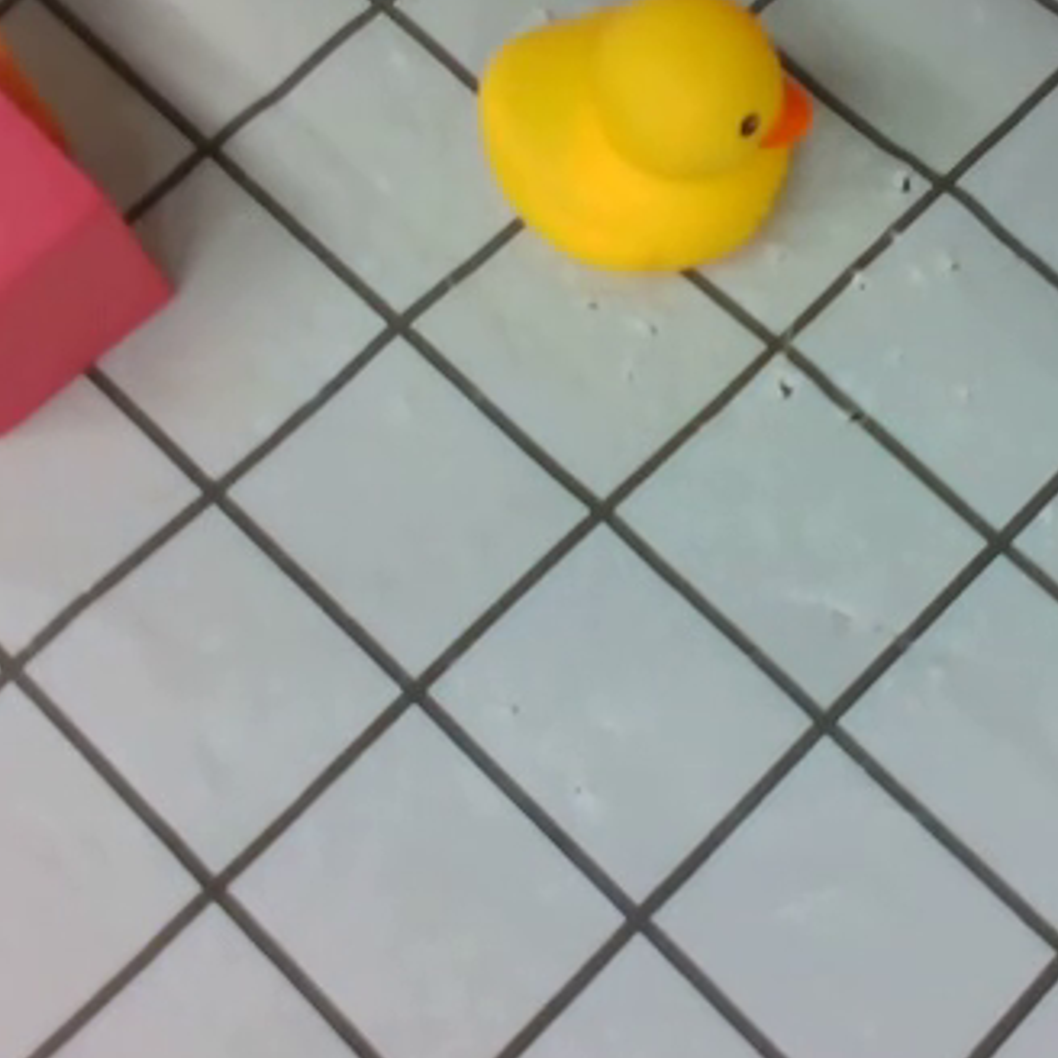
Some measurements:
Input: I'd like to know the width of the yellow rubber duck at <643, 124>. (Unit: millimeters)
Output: 51 millimeters
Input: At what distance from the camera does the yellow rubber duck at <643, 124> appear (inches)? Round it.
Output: 11 inches
